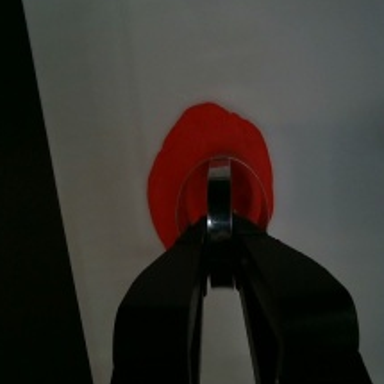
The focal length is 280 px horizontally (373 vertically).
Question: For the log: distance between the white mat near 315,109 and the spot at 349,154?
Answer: That's roughly 3.5 centimetres.

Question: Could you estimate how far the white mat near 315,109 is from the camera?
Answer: About 19.4 centimetres from the camera.

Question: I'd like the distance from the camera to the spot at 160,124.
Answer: Estimated at 20.1 centimetres.

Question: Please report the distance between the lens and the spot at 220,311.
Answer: Close to 21.3 centimetres.

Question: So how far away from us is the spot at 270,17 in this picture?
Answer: About 18.8 centimetres.

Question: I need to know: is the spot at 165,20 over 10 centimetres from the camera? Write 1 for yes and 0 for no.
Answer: 1

